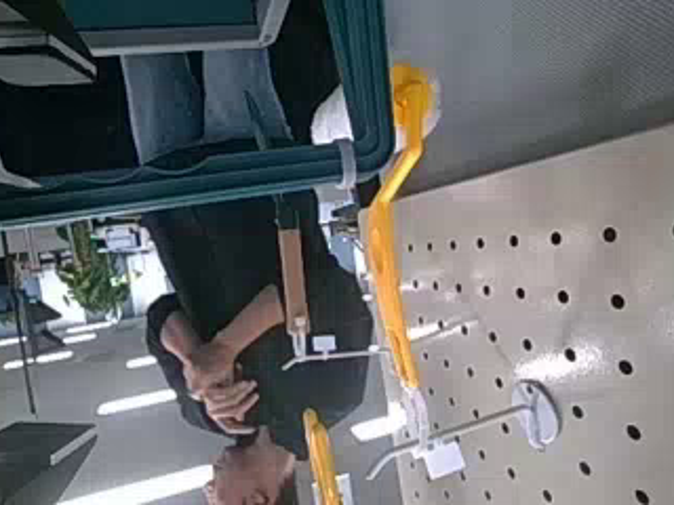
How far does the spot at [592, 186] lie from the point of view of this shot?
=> approximately 20.2cm
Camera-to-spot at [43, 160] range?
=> approximately 124.1cm
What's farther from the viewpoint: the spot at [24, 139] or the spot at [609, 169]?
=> the spot at [24, 139]
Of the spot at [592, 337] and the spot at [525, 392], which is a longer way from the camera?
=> the spot at [525, 392]
